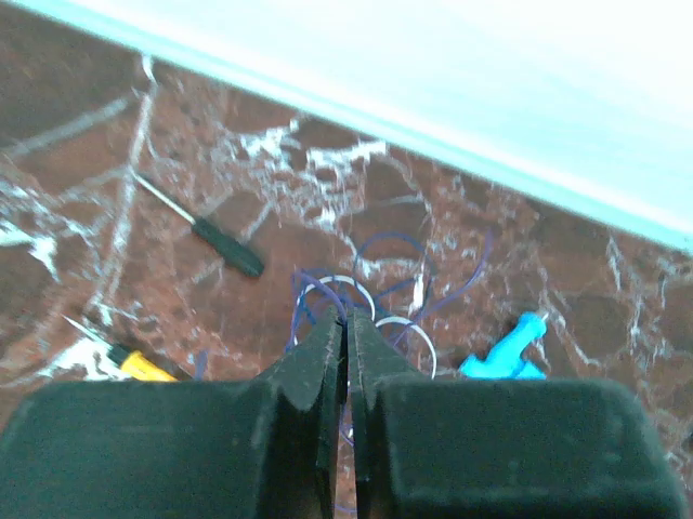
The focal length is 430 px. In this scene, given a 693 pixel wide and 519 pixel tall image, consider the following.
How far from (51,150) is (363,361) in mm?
406

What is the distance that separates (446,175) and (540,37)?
0.538 feet

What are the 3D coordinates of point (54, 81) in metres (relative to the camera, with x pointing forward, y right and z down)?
(0.391, -0.274, -0.169)

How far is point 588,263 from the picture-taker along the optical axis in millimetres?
485

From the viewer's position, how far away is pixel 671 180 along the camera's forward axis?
463 millimetres

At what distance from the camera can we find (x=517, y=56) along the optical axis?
1.189 ft

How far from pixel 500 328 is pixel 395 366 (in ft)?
1.228

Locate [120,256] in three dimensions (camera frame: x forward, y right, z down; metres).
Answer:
(0.360, -0.195, -0.005)

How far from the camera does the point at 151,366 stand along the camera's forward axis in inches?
12.93

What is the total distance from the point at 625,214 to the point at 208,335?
50.6 centimetres

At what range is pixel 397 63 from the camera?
0.398 m

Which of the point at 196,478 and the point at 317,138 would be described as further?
the point at 317,138

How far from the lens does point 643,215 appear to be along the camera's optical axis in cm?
52.7

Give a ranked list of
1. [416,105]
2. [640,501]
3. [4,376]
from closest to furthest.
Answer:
[640,501] < [4,376] < [416,105]

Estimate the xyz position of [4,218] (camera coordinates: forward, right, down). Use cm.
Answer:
(34.6, -28.3, -3.6)

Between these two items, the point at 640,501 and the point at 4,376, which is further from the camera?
the point at 4,376

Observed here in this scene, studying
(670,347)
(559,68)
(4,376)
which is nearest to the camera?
(4,376)

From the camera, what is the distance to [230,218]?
0.394 meters

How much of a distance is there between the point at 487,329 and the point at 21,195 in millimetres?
440

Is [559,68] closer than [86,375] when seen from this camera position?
No

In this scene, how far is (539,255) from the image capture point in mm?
471

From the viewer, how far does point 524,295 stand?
450mm

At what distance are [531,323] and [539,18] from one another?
267mm
